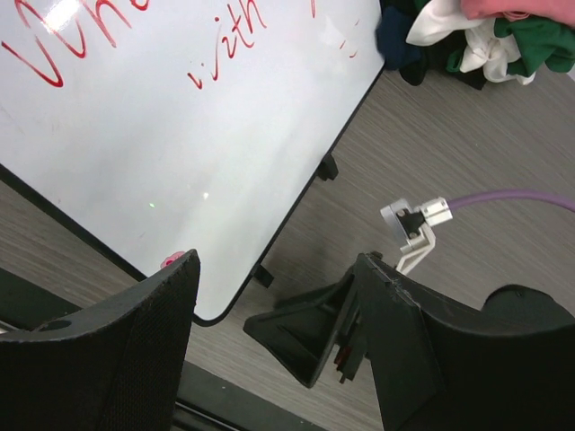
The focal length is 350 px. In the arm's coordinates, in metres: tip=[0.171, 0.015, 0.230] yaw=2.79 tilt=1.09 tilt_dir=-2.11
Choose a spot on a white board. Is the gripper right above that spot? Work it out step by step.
White board: pixel (164, 165)
Going straight down, the gripper lands at: (217, 270)
Offset right in the image: about -0.048 m
Offset up in the image: about 0.066 m
Image right, in the arm's axes = (cos(yaw), sin(yaw)) = (cos(2.79), sin(2.79)) = (-0.939, 0.344)
Image up, in the arm's axes = (-sin(yaw), cos(yaw)) = (-0.344, -0.939)
Move = offset right * image right + offset up * image up = -0.048 * (-0.939, 0.344) + 0.066 * (-0.344, -0.939) = (0.022, -0.078) m
Goal = tip + move = (0.171, 0.015) + (0.022, -0.078) = (0.193, -0.063) m
Length of the move = sqrt(0.022^2 + (-0.078)^2) = 0.081 m
Lined up (within 0.02 m)? 0.081 >= 0.02, so no
